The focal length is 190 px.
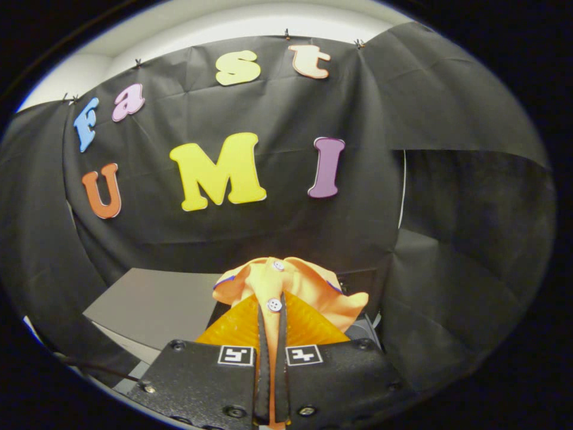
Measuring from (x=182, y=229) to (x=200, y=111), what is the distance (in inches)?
23.09

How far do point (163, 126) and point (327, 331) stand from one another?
2.928ft

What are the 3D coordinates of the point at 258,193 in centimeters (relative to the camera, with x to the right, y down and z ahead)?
(-11.0, -9.6, 74.6)

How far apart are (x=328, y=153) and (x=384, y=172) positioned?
0.852 feet

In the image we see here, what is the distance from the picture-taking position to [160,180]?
674 mm

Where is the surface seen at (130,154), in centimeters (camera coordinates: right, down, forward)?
(-69.4, -31.7, 60.5)

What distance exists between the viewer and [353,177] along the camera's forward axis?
762mm

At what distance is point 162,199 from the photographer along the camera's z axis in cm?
70.2

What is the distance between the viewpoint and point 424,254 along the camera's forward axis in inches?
24.73

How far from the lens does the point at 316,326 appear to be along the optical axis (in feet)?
0.294

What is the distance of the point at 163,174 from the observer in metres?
0.667

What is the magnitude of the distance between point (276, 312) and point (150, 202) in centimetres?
84.7

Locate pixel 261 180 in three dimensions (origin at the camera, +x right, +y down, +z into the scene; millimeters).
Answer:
(-95, -153, 732)

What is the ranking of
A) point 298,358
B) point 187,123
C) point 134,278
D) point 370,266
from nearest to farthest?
1. point 298,358
2. point 134,278
3. point 187,123
4. point 370,266

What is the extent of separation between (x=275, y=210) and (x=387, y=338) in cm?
100.5

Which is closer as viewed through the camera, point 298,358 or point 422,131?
point 298,358

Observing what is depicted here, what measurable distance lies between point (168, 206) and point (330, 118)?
80.6 centimetres

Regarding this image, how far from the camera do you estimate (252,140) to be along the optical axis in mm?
672

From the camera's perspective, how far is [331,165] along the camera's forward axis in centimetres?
74.5

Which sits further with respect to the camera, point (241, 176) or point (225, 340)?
point (241, 176)

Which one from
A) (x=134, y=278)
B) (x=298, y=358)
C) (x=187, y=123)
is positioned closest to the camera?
(x=298, y=358)

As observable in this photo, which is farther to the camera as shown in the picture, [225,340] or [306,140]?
[306,140]

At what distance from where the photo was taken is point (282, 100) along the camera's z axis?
2.061ft
